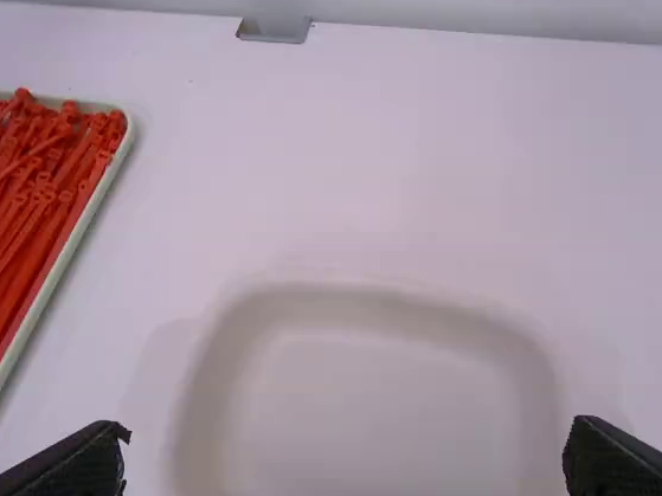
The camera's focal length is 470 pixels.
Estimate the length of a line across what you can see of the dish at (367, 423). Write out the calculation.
True size ≈ 18.4 cm
Edge pixels: (179, 413), (559, 434)
Size in pixels = √((559 − 179)² + (434 − 413)²) = 381 px
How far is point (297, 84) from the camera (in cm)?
38.2
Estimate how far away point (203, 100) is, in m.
0.381
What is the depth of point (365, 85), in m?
0.376
